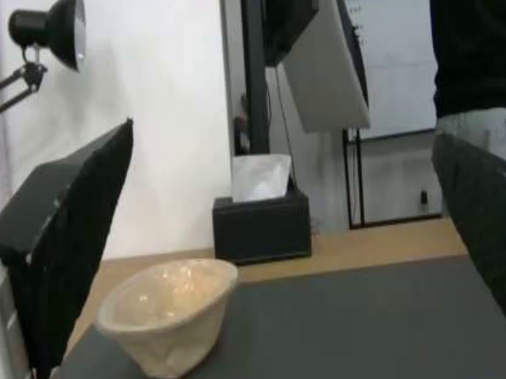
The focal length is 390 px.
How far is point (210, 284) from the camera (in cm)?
57.5
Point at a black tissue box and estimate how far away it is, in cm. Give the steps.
Pixel: (259, 231)
Edges: (214, 233), (309, 223)
Apparent span = sqrt((309 - 214)^2 + (233 - 223)^2) = 96 px
Real span ≈ 19.4 cm
Depth = focal length * real span / apparent span = 390 * 19.4 / 96 = 78.8 cm
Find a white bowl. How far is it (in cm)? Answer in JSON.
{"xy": [148, 330], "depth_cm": 41.3}
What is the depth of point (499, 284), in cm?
10.0
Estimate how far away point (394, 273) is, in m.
0.66
